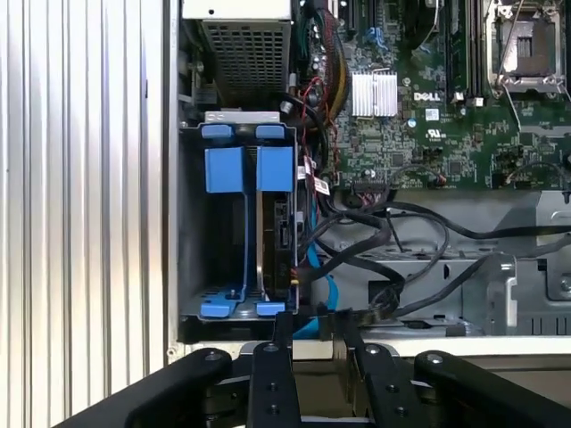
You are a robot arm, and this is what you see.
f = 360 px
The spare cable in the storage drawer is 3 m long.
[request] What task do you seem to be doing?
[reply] Working on the inside of a computer
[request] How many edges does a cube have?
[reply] 12 edges
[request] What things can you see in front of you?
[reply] I can see an open computer case with a green circuit board, black cables, blue plastic brackets, a metal power supply box and a ridged metal surface beside it.
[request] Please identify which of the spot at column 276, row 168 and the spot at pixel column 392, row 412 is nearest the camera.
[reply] Pretty sure it's the spot at pixel column 392, row 412.
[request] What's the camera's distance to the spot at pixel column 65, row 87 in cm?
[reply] Looks like 36 cm.
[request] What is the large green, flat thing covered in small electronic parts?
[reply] It is a computer motherboard.
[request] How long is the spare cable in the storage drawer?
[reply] 3 m
